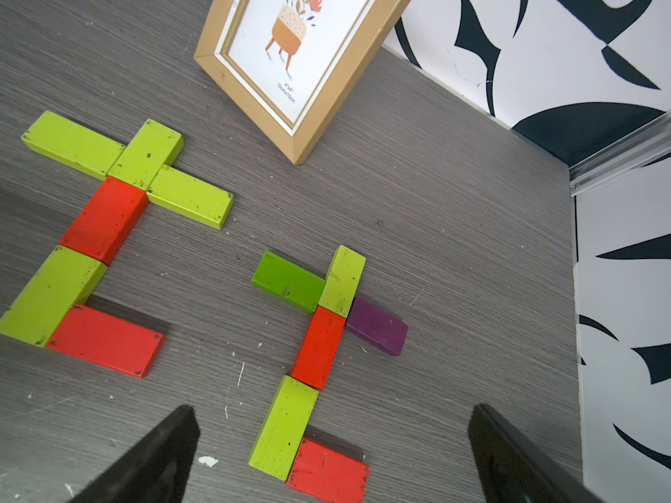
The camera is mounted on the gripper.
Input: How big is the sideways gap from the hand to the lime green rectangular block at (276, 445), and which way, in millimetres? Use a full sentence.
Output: The lateral shift required before the jaws line up with the lime green rectangular block at (276, 445) is 47 millimetres to the left.
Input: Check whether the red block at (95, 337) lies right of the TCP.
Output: no
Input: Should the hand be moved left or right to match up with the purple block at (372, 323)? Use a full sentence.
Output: To center on the purple block at (372, 323), the arm must translate right.
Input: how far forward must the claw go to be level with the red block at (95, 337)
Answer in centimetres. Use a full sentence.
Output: The approach-axis offset between the TCP and the red block at (95, 337) is 8.4 centimetres.
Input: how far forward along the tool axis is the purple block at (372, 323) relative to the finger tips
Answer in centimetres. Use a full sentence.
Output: The axial distance from the jaws to the purple block at (372, 323) is 14.5 centimetres.
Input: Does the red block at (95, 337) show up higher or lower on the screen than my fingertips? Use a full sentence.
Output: In the picture, the red block at (95, 337) appears higher than the fingertips.
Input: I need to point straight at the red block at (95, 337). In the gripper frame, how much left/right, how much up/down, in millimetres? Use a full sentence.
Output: To center the red block at (95, 337) on the tool axis, the gripper moves 165 millimetres to the left and 43 millimetres down.
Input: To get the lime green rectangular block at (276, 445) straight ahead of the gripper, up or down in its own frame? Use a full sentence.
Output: To aim directly at the lime green rectangular block at (276, 445), the end effector must shift, in its own frame, down.
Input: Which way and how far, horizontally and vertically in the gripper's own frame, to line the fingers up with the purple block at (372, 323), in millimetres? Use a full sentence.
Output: To center the purple block at (372, 323) on the tool axis, the gripper moves 28 millimetres to the right and 80 millimetres down.
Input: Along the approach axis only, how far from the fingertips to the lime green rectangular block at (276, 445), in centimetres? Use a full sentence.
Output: Counting only the direction the gripper points, the lime green rectangular block at (276, 445) is ahead of the jaw tips by 6.5 centimetres.
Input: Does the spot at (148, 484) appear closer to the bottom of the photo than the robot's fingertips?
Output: Yes.
